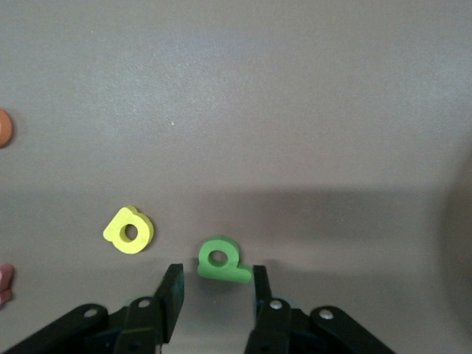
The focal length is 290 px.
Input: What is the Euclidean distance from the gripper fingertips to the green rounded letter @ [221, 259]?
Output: 15 millimeters
